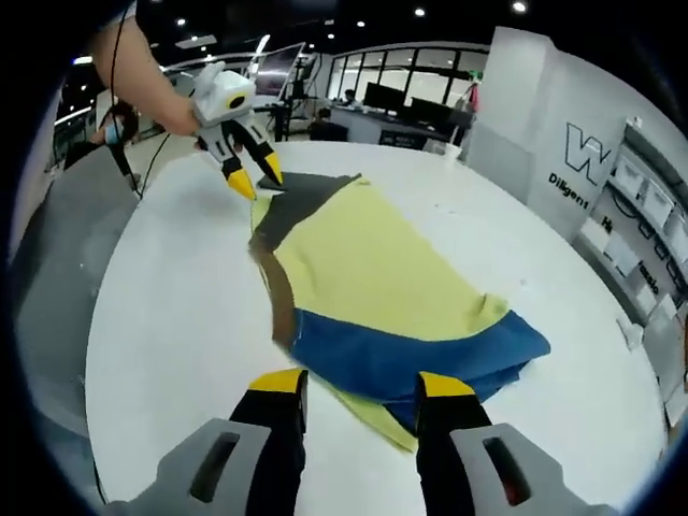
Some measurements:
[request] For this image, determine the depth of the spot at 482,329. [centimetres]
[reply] 19.3
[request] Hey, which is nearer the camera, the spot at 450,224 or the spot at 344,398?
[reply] spot at 344,398
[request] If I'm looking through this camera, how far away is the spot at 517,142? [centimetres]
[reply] 163.6
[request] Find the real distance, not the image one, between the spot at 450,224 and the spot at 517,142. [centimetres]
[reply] 227.6
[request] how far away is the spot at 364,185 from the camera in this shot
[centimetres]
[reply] 37.1
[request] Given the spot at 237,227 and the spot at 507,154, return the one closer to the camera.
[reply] spot at 237,227
